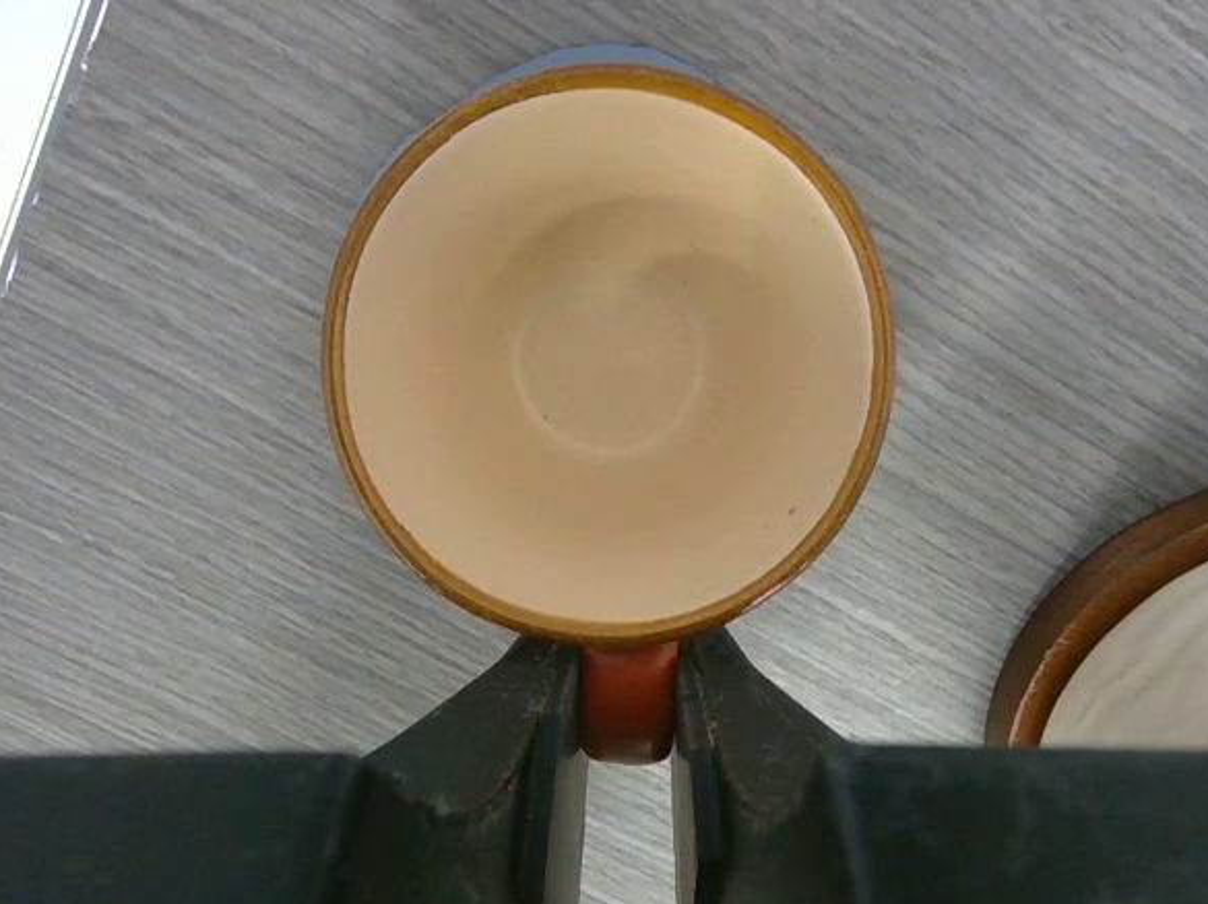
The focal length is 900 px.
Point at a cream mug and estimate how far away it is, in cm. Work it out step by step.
Position in the image: (612, 349)
Endpoints: (402, 149), (812, 559)
Size in the image = √((812 − 402)² + (559 − 149)²) = 580 px
Real size ≈ 6.4 cm
Distance from the camera = focal length × real size / size in the image = 900 × 6.4 / 580 = 9.9 cm
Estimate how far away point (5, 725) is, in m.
0.19
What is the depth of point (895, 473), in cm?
16.5
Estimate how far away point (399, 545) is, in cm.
10.1
